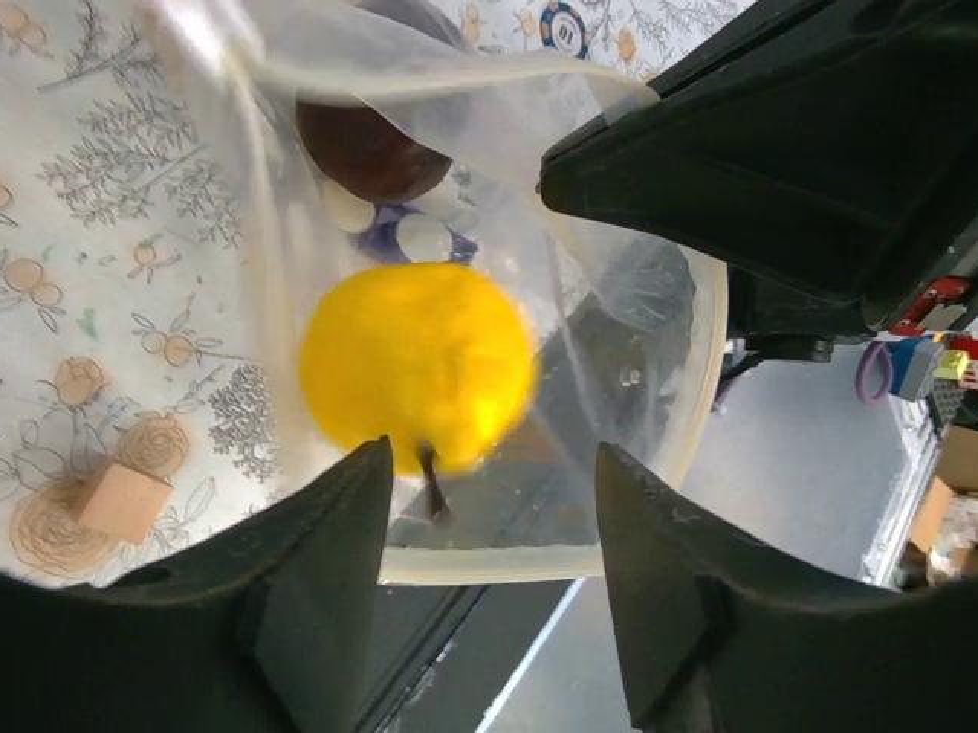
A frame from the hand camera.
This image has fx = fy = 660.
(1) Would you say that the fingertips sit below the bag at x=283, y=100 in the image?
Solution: yes
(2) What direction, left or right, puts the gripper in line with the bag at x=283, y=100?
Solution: left
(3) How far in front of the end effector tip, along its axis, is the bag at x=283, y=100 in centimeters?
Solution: 20.8
